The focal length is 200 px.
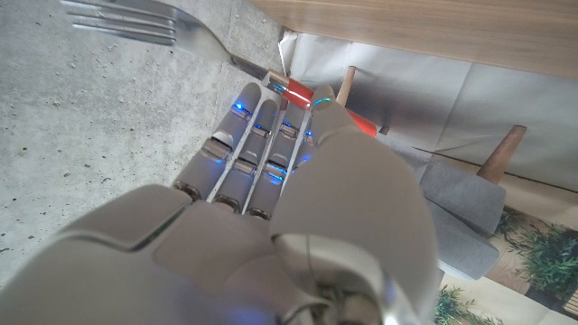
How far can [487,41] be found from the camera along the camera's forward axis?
29.4cm

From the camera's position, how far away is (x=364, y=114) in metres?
0.517

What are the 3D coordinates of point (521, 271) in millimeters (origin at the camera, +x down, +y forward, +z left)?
(163, 347, -400)

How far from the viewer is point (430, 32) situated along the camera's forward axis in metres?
0.324

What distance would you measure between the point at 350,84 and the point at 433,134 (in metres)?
0.226

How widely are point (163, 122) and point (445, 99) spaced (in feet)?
1.985

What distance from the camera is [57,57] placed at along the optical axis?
29.1 cm

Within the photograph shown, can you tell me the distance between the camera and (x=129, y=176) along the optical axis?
0.437 metres

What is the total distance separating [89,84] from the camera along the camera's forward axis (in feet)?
1.072

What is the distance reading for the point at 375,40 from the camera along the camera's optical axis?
1.429ft

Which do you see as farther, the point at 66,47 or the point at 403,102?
the point at 403,102

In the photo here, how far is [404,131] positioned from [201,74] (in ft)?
1.587

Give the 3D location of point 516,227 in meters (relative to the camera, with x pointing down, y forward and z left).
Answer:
(0.093, 0.347, -0.391)

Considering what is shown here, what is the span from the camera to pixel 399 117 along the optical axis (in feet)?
1.546

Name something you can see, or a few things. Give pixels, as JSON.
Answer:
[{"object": "fork", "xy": [144, 22]}]

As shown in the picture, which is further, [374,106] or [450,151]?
[374,106]

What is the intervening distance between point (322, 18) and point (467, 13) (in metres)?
0.254

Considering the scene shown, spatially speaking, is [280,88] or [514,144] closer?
[280,88]
